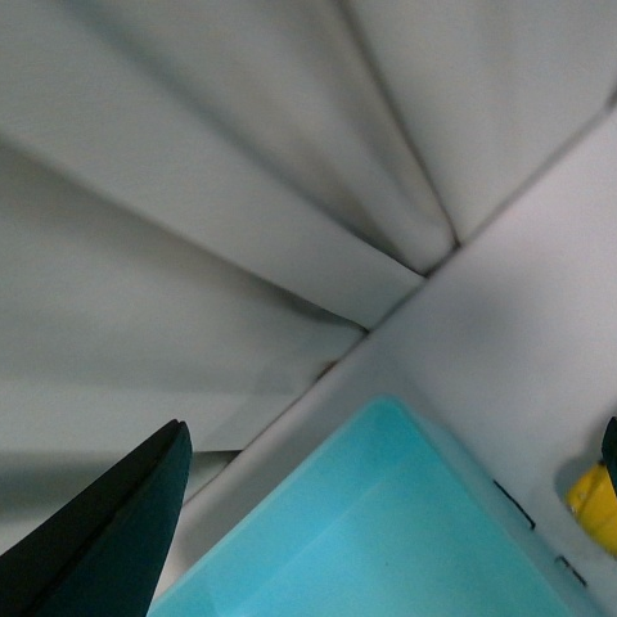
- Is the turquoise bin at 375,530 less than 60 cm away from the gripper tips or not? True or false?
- true
